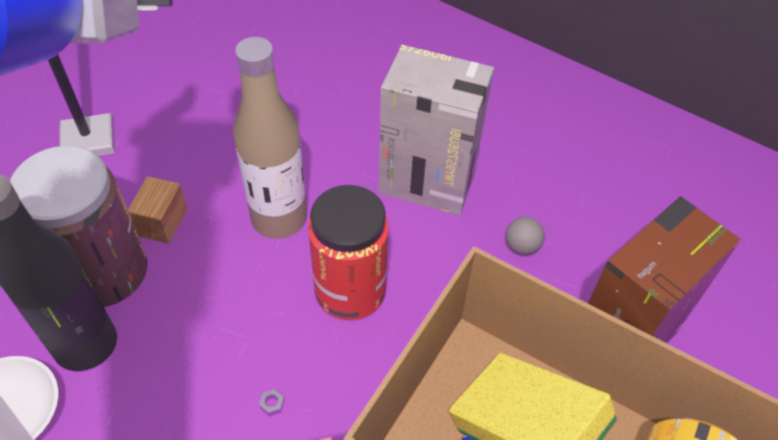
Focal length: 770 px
Operator: Tell me how far into the scene the sponge seen at 530,405 sits, measured from the camera.
Robot: roughly 60.0 cm
Operator: How far does the camera sit from the bottle seen at 51,288?
Robot: roughly 60.7 cm
Operator: Can you tell how far the block seen at 158,209 is from the camera?
Robot: roughly 77.0 cm
Operator: What's the camera depth reading for the jar seen at 85,216?
Robot: roughly 65.0 cm
Operator: Give me the range from the camera to the point at 321,198.
Robot: roughly 67.3 cm
Operator: How far would I have to move to get from the bottle seen at 51,288 to the block seen at 158,209 in a straight line?
Robot: roughly 17.8 cm
Operator: What's the range from the camera to the point at 80,348?
Robot: roughly 68.3 cm
Operator: If you stretched a string from the jar seen at 85,216 straight to the sponge seen at 530,405, how long would it be?
Robot: roughly 39.6 cm
